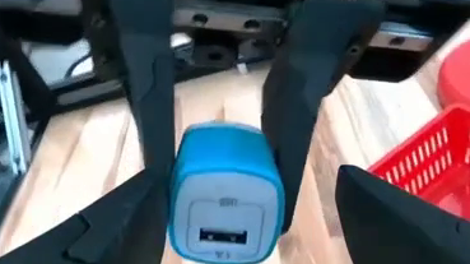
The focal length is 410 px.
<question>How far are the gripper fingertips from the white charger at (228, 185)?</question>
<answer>Something like 0.01 meters.</answer>
